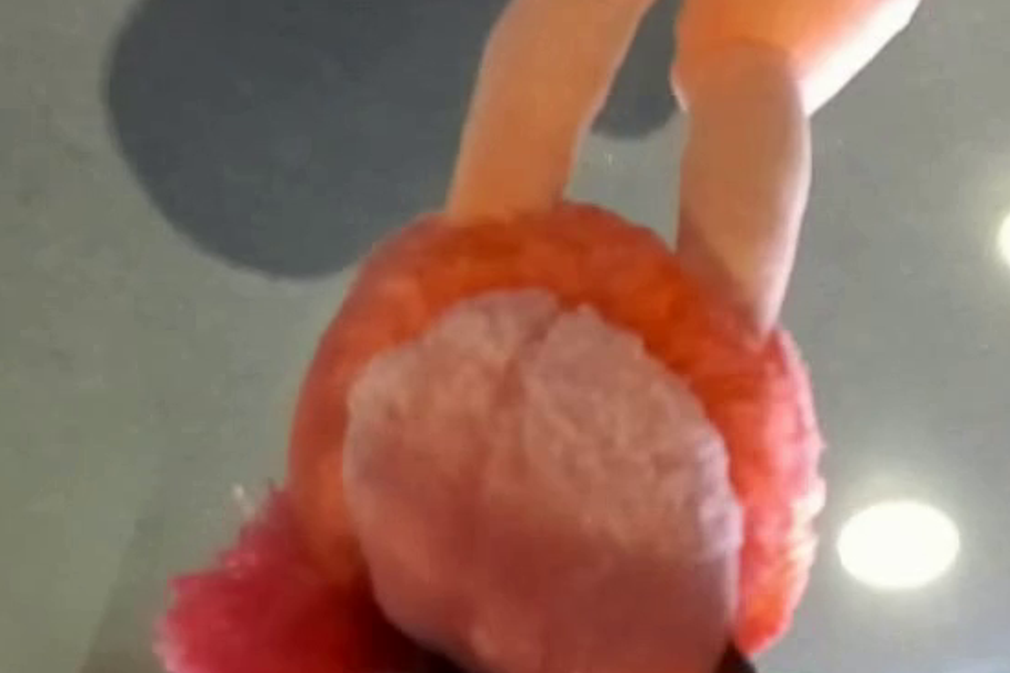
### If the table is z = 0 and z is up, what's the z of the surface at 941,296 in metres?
0.000

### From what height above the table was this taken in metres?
0.314

